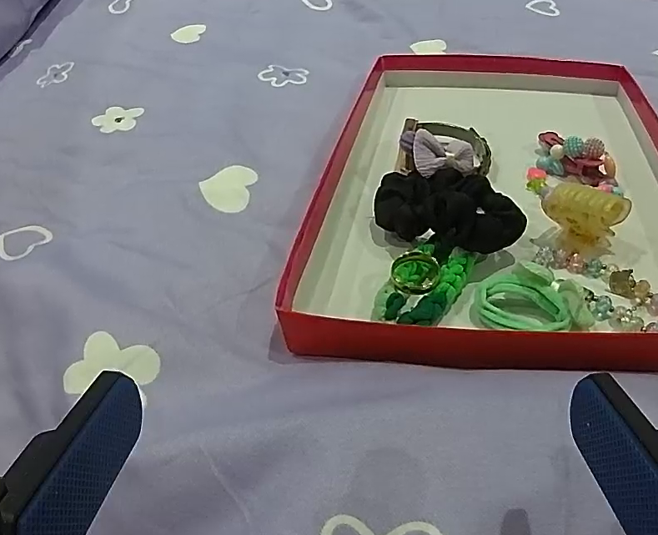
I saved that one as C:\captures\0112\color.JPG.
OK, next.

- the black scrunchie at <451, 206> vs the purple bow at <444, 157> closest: The black scrunchie.
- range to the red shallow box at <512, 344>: 189 millimeters.
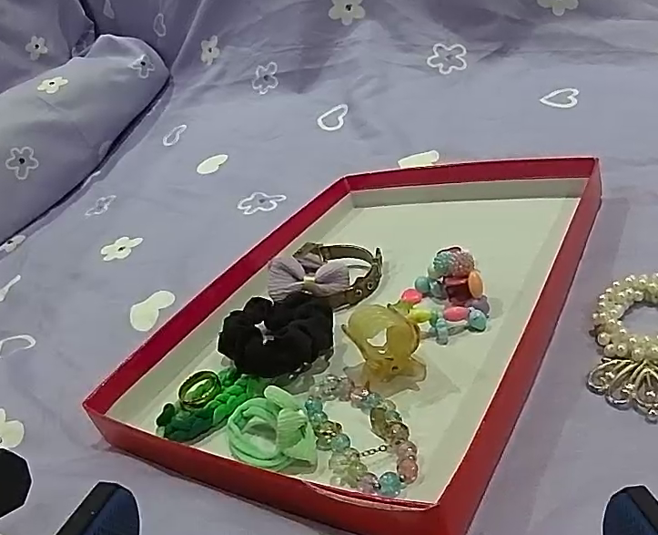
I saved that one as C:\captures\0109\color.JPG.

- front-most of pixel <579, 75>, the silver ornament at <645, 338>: The silver ornament at <645, 338>.
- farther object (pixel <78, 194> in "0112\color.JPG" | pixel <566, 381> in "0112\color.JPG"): Pixel <78, 194> in "0112\color.JPG".
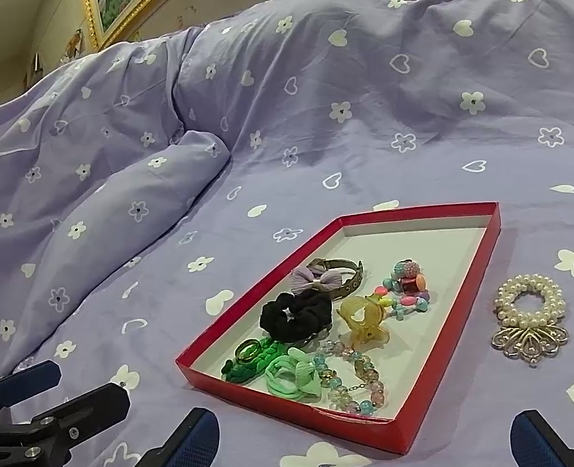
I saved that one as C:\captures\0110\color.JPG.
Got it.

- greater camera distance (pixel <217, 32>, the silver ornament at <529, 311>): Pixel <217, 32>.
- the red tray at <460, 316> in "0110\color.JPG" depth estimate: 209 millimeters.
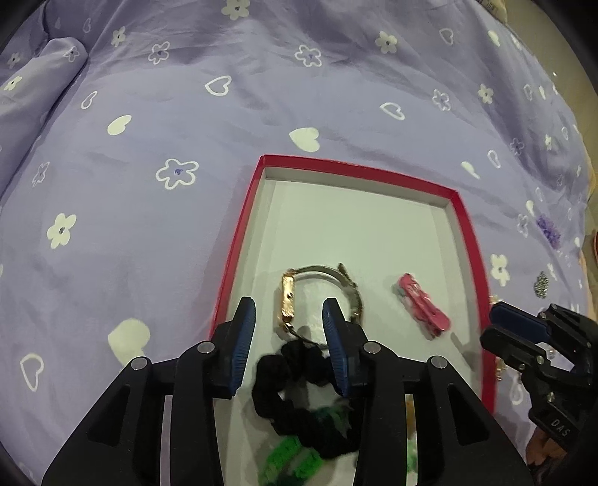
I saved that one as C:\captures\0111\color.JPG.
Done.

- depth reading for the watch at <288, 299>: 143 millimeters.
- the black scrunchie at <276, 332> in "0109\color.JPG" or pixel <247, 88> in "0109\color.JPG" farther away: Pixel <247, 88> in "0109\color.JPG".
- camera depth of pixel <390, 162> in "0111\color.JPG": 236 millimeters.
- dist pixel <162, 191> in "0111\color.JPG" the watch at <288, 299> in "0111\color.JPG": 147 millimeters.
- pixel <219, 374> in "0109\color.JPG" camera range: 293 millimeters.
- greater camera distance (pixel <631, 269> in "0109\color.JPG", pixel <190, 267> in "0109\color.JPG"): Pixel <190, 267> in "0109\color.JPG".
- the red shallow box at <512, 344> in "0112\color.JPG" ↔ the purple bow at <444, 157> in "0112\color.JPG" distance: 141 millimeters.
